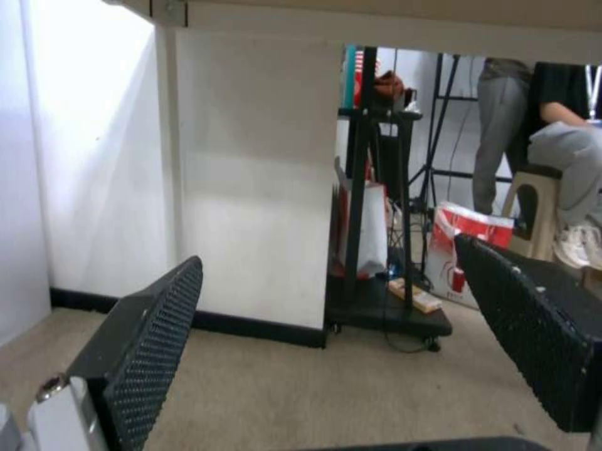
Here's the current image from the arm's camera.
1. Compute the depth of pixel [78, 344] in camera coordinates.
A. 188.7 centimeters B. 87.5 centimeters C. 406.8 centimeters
B.
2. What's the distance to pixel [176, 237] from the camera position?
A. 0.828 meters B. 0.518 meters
A.
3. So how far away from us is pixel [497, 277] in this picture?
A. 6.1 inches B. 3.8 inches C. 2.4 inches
B.
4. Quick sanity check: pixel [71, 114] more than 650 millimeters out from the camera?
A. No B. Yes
B.
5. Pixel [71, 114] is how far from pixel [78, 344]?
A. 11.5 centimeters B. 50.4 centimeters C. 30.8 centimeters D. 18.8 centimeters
B.
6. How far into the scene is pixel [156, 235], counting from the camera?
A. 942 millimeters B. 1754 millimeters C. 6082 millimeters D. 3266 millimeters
A.
